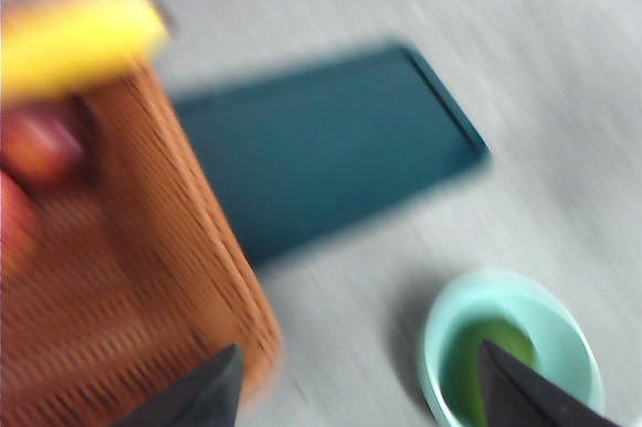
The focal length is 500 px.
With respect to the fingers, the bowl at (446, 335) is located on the right.
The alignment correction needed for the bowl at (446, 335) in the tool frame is 5.7 centimetres right and 11.3 centimetres down.
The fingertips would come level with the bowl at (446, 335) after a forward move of 19.3 centimetres.
